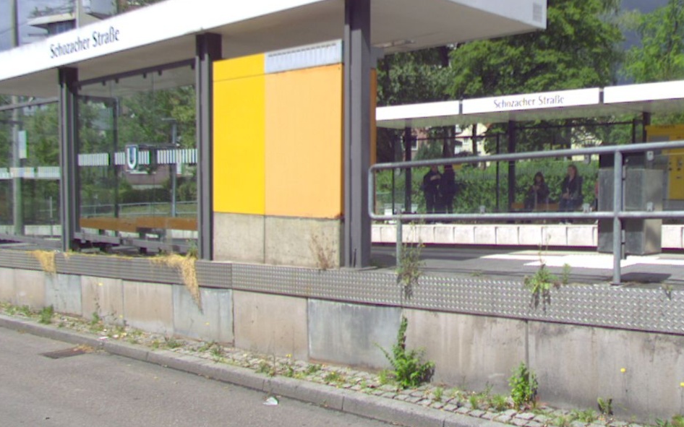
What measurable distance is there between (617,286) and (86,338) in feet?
21.4

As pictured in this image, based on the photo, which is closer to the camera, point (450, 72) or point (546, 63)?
point (546, 63)

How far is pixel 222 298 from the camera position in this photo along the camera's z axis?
763 cm

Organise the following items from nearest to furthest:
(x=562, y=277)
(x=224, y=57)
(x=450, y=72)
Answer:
(x=562, y=277)
(x=224, y=57)
(x=450, y=72)

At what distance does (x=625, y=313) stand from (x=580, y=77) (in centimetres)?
3328

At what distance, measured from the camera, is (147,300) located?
8.85 meters

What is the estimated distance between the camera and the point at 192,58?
31.7ft

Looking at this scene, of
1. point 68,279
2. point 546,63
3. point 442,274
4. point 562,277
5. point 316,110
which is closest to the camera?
point 562,277

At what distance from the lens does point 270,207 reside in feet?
23.5

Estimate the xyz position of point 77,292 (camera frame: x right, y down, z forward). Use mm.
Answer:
(-3579, 1043, 10287)

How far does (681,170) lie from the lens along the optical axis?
574 inches

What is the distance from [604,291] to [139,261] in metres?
6.14

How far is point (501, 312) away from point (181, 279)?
14.2 ft

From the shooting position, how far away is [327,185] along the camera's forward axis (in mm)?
6507

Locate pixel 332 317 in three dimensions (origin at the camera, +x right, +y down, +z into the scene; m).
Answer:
(-0.08, 0.89, 6.41)

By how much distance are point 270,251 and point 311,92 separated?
158 centimetres

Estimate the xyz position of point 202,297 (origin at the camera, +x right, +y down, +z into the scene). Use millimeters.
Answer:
(-1480, 879, 7962)

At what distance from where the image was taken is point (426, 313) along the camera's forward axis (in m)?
5.59

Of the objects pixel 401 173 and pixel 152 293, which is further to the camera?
pixel 152 293

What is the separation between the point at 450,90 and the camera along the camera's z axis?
36.1 m

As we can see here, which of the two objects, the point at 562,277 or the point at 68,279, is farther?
the point at 68,279

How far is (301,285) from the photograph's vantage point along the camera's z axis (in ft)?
22.0

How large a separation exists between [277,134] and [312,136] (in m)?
0.55
